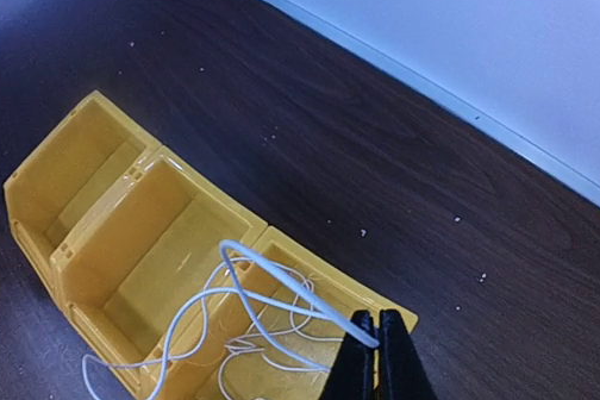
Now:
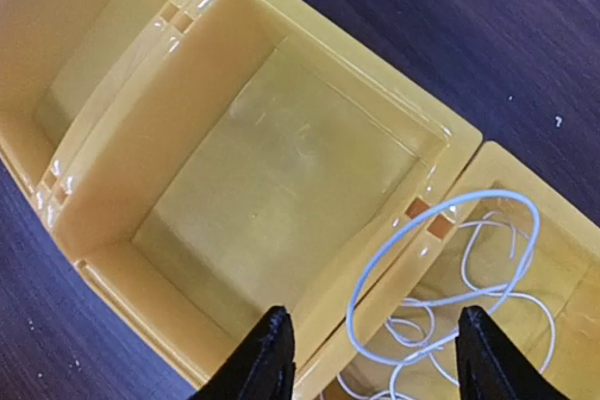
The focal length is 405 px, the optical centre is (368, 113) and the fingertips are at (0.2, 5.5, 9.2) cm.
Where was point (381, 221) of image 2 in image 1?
[222, 273]
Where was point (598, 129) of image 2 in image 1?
[395, 235]
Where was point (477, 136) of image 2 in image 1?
[264, 224]
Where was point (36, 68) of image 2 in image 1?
[50, 204]
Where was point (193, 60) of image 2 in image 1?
[142, 196]
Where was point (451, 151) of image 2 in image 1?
[250, 233]
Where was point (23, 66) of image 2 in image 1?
[43, 197]
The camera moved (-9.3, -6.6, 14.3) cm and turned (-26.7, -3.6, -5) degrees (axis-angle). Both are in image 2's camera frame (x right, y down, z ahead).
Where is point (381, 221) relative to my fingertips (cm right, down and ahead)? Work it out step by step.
In image 1: (222, 273)
Lens distortion: too large to triangulate
Depth by eye ≈ 14.8 cm
Right of the camera ≈ 0.5 cm
Down from the camera ≈ 4.1 cm
Offset = (right, down, depth) - fingertips = (0.5, 4.1, 14.8) - (0.2, 5.5, 9.2) = (0.3, -1.4, 5.6) cm
Would closing now pinch that exact spot? no
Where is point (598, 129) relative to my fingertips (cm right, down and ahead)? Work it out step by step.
In image 1: (395, 235)
Lens distortion: too large to triangulate
Depth by eye ≈ 21.4 cm
Right of the camera ≈ 13.6 cm
Down from the camera ≈ 1.0 cm
Offset = (right, down, depth) - fingertips = (13.6, 1.0, 21.4) - (0.2, 5.5, 9.2) = (13.4, -4.5, 12.2) cm
Would closing now pinch that exact spot? no
